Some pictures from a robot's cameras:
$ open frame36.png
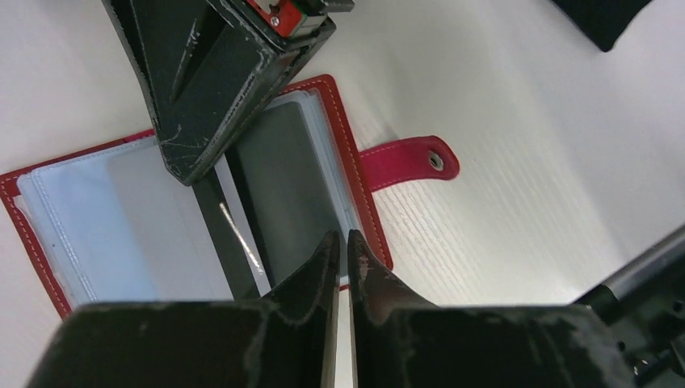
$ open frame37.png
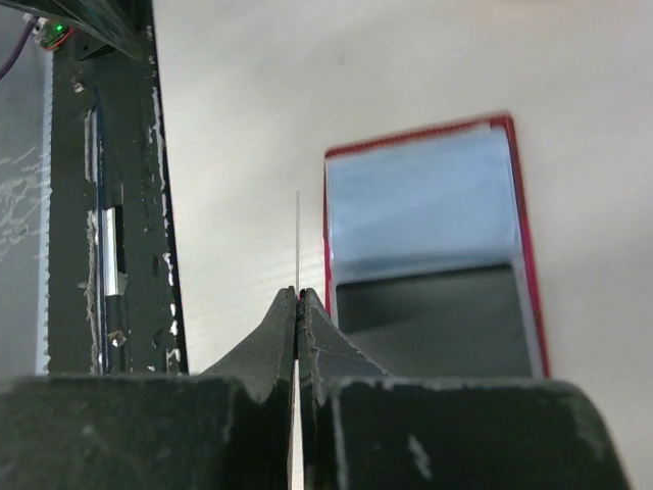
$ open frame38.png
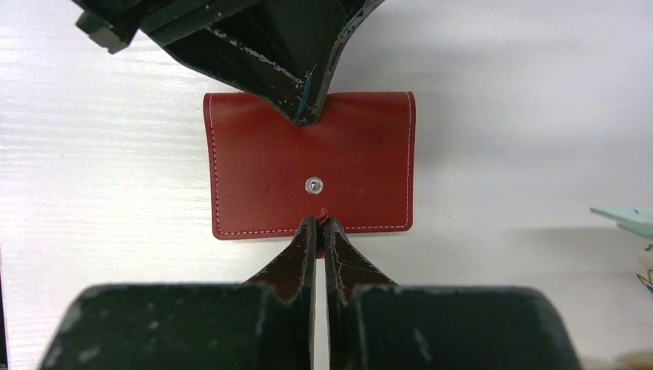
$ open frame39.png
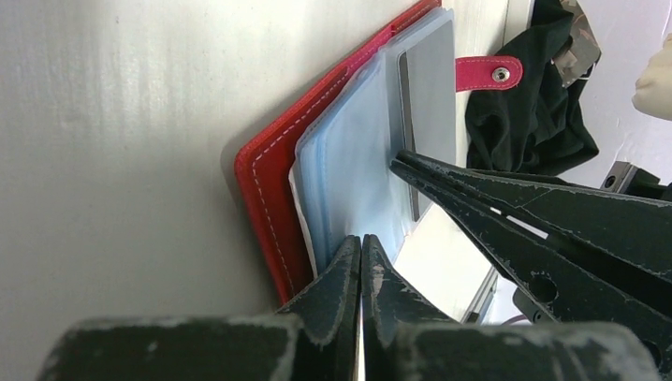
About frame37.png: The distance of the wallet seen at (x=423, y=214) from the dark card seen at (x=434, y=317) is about 52 mm.
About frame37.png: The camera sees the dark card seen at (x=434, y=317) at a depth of 210 mm.
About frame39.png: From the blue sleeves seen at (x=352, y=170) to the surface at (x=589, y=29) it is 407 mm.
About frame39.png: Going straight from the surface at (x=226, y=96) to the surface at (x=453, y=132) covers 159 mm.
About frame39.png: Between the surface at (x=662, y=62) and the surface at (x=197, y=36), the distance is 169 mm.
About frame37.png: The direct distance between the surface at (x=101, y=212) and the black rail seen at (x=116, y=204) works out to 15 mm.
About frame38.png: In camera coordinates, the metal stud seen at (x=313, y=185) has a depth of 169 mm.
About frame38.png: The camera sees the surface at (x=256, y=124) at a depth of 162 mm.
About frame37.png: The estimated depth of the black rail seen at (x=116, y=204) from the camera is 324 mm.
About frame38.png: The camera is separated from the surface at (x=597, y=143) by 206 mm.
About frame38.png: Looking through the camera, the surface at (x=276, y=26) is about 111 mm away.
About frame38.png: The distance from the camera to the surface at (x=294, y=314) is 45 mm.
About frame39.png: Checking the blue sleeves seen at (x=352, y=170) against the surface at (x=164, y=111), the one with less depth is the surface at (x=164, y=111).
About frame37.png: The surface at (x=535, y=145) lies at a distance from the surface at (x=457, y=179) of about 42 mm.
